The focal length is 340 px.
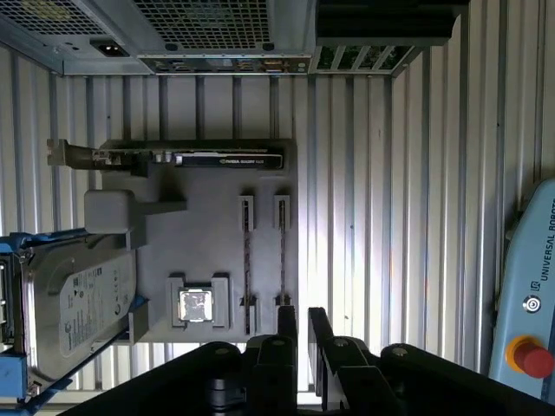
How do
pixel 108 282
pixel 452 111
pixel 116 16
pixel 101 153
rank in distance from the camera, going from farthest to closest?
pixel 452 111 > pixel 108 282 > pixel 101 153 > pixel 116 16

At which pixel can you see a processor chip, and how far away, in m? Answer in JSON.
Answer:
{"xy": [195, 306], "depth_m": 0.352}

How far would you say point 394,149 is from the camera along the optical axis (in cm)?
35.8

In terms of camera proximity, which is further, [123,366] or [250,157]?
[123,366]

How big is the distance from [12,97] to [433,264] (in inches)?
19.01

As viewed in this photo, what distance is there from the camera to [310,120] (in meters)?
0.36

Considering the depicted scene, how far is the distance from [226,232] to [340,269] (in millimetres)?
126

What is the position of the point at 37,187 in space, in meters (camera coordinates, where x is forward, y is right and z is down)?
(0.366, -0.259, -0.026)

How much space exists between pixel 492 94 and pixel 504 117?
0.090ft

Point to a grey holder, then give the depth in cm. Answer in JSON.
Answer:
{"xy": [217, 235], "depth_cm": 35.8}

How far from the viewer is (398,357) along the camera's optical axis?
0.10m

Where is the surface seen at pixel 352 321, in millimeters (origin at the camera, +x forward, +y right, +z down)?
(370, 80, 119)

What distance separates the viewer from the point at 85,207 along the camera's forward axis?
222 mm

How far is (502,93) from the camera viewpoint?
355 millimetres

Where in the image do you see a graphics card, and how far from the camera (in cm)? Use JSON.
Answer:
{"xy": [208, 159], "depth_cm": 28.2}

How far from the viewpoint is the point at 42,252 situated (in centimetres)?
22.8

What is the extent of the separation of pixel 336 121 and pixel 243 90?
10.2 centimetres

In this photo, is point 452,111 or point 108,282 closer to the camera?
point 108,282

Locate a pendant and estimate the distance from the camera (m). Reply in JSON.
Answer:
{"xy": [529, 294], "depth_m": 0.325}

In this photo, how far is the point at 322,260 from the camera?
0.36 meters

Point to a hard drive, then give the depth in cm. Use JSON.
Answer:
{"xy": [78, 304], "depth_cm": 26.2}

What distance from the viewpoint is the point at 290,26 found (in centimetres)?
24.9
